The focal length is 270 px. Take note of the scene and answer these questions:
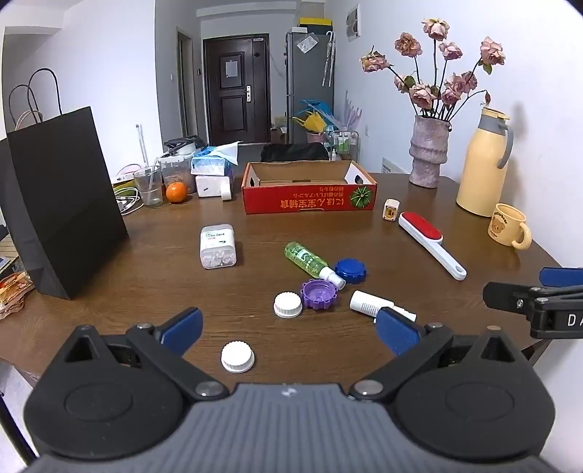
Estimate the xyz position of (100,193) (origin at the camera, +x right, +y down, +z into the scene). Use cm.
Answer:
(-41.5, -10.7, 48.3)

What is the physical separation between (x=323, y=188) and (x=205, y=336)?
1.429 ft

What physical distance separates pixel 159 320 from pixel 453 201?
2.807 feet

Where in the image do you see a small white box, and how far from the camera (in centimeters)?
(391,210), 61.7 centimeters

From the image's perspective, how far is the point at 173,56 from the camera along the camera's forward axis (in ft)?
8.734

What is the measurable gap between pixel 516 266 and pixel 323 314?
47.3cm

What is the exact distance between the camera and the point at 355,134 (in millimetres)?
2242

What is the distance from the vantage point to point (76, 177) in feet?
1.326

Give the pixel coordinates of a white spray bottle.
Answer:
(375, 305)

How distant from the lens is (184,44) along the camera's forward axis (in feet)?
10.382

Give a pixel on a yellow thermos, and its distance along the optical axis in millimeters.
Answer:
[485,164], 597 millimeters

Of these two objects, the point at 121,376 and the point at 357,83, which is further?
the point at 357,83

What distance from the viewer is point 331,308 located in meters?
0.396

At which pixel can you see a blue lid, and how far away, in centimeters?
(350, 270), 44.5 centimeters

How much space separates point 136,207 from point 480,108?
1.287 metres

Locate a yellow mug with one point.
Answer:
(508, 226)

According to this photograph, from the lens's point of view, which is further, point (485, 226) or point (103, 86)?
point (103, 86)

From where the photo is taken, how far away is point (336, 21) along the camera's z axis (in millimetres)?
2346

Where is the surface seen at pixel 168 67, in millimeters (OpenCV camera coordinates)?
(-1474, -2126, 2564)

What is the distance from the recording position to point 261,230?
0.595m

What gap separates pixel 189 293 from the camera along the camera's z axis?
1.389 ft

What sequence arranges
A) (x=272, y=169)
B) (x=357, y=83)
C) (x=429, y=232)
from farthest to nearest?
(x=357, y=83), (x=272, y=169), (x=429, y=232)

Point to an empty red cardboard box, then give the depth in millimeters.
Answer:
(310, 198), 650 millimeters
